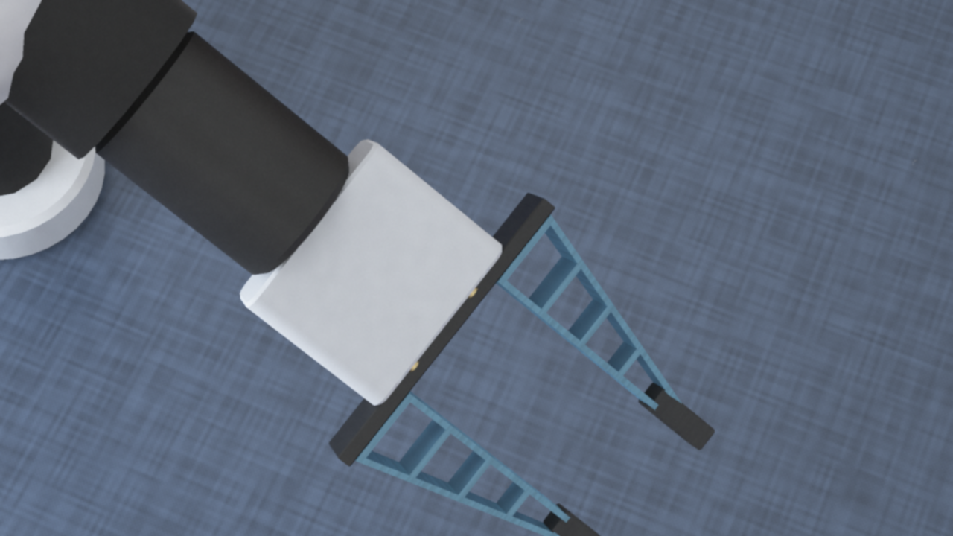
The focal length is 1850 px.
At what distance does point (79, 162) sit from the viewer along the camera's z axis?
41.00 inches

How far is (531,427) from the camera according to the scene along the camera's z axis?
1.01 meters

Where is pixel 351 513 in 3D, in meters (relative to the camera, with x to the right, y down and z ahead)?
(-0.067, 0.131, 0.987)

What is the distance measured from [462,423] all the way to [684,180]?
0.20 metres

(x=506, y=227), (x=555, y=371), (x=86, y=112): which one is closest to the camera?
(x=86, y=112)

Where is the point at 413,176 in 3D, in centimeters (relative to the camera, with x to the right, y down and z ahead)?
(-2.2, -3.2, 65.7)

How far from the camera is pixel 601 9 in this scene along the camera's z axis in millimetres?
1126

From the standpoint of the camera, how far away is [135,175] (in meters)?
0.64

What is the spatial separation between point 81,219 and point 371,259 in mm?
445

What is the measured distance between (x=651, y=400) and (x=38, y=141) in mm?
462

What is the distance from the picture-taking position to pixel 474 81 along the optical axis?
1104 millimetres

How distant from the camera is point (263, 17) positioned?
1.12 m

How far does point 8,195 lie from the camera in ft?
3.39

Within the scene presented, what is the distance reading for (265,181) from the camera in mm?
631

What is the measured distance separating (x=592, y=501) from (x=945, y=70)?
0.35 metres

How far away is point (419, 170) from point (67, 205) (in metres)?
0.20

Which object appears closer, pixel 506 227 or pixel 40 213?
pixel 506 227

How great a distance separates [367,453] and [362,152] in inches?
4.28

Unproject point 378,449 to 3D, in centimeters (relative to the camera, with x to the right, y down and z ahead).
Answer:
(-5.3, 9.8, 100.3)

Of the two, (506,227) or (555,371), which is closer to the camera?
(506,227)

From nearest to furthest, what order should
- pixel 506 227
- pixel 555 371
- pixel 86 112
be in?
pixel 86 112 → pixel 506 227 → pixel 555 371

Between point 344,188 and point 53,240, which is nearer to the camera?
point 344,188

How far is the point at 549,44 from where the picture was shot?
43.91 inches
